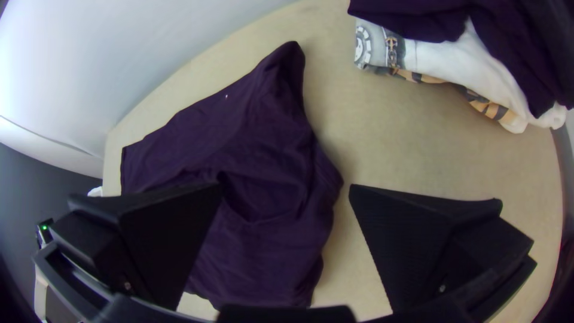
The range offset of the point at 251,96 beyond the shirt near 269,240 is 5.6cm.
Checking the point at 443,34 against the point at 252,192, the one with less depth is the point at 443,34.
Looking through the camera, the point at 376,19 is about 16.3cm away.
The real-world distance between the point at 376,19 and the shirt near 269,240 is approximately 25.5cm.
